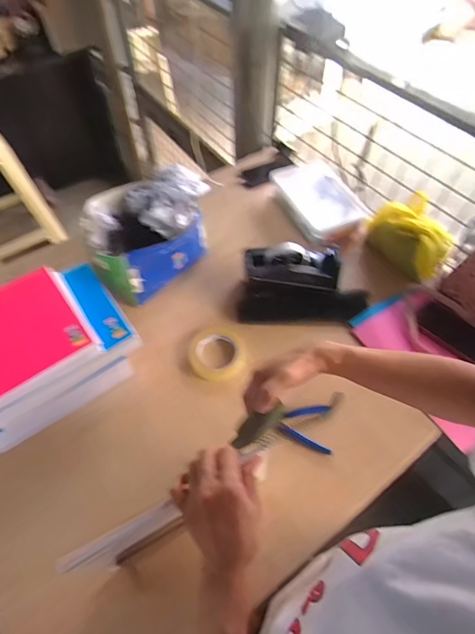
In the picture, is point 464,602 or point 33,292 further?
point 33,292

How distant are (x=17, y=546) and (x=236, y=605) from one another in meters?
0.528

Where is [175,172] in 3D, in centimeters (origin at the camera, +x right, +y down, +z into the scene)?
(-12.6, -29.4, 75.7)

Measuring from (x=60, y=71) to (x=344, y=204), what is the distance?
77.35 inches

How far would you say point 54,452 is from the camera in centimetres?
72.0

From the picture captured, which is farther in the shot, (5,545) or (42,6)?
(42,6)

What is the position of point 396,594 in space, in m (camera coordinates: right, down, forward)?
(0.097, 0.169, 0.227)

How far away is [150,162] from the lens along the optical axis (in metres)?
2.222

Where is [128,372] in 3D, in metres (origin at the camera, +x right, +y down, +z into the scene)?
(-0.221, 0.112, 0.753)

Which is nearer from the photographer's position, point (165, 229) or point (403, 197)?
point (165, 229)

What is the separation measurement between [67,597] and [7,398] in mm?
403

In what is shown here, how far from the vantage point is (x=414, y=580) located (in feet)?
0.749

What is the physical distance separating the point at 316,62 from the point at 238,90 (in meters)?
0.272

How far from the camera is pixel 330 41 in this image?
0.832 meters

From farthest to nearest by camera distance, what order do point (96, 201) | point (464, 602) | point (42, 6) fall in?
point (42, 6), point (96, 201), point (464, 602)

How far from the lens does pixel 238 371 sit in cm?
73.8

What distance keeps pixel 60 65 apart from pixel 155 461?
2224 millimetres

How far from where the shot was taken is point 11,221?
7.490ft

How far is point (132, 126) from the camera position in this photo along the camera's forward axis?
2.105m

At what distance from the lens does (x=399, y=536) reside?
0.263 meters

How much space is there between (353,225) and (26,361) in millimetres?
778

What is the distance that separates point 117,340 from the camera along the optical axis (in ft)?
2.047

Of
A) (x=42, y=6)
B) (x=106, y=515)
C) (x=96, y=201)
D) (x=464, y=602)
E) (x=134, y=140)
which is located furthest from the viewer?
(x=134, y=140)
